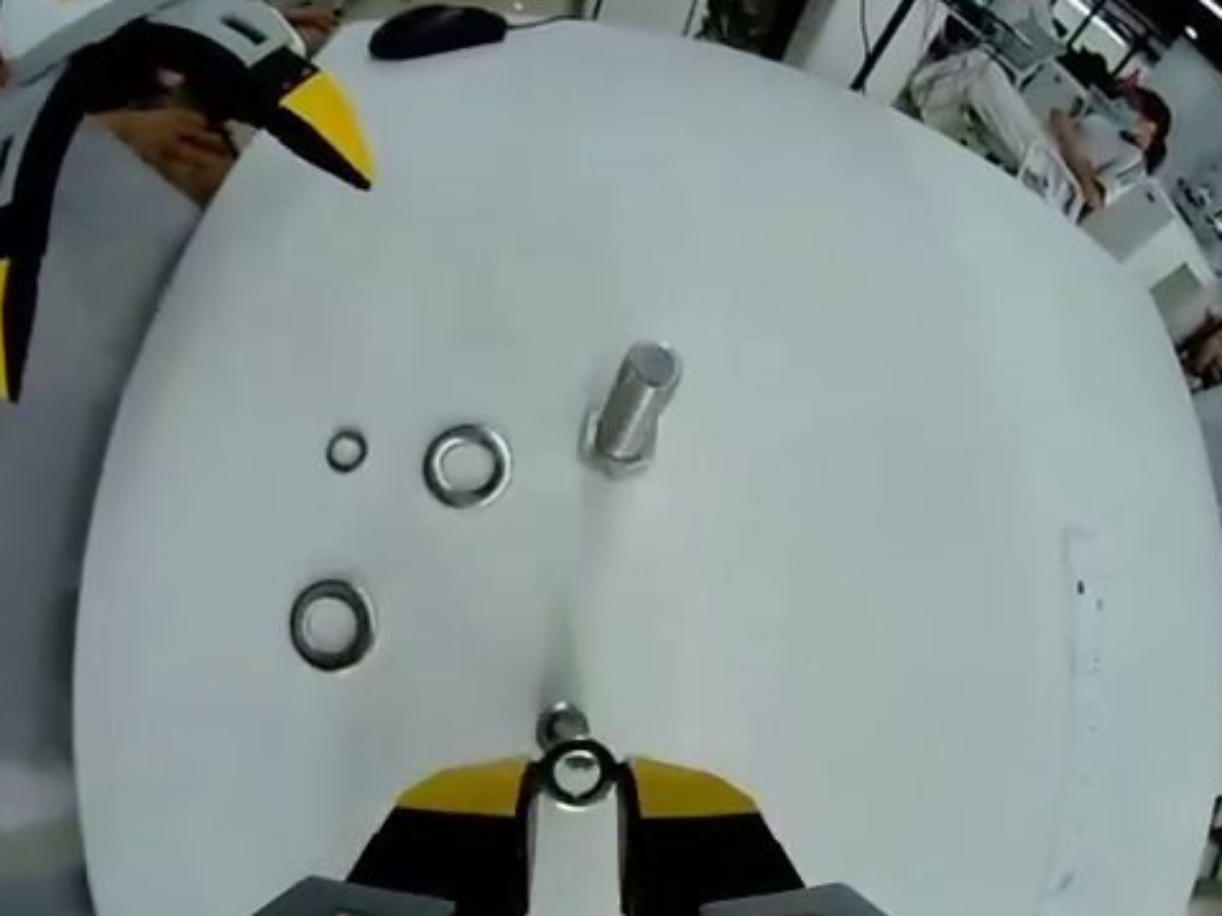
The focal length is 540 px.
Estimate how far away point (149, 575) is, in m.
0.191
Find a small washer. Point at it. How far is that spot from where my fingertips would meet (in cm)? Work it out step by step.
Where the fingertips would meet: at (571, 772), depth ≈ 12.5 cm
Small washer: at (470, 435), depth ≈ 21.6 cm
Forward = object depth − fingertip depth = 21.6 − 12.5 = 9.1 cm
Right of the fingertips ≈ -3.8 cm
Down from the fingertips ≈ -9.8 cm
Distance = √(forward² + right² + down²) = √(9.1² + (-3.8)² + (-9.8)²) = 13.9 cm
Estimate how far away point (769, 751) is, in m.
0.196
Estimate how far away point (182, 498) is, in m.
0.201
